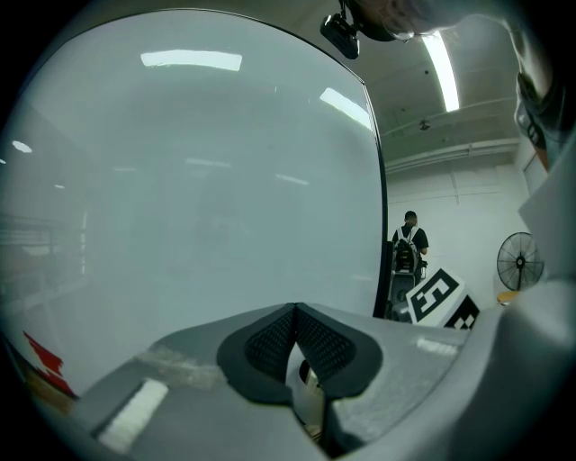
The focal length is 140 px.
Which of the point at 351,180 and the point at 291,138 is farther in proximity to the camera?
the point at 351,180

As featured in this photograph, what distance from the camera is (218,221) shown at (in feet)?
0.412

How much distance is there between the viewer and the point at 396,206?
2.701 metres

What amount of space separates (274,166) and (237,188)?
54 millimetres

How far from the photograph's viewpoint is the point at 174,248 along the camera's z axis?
10.4 cm

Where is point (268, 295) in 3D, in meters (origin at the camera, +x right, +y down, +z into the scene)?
(-0.025, 0.075, 0.148)

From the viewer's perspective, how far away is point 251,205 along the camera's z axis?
0.467 ft

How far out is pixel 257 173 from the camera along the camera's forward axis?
0.478 feet

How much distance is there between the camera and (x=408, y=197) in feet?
8.241

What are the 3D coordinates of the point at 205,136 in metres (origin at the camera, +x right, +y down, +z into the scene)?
(-0.092, -0.104, 0.117)

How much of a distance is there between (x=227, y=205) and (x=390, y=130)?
3.840m

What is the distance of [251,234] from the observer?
14.1cm

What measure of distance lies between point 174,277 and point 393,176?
13.238 feet

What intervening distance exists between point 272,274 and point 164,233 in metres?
0.119

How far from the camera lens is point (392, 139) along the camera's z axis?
2.339 m

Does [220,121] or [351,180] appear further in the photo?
[351,180]
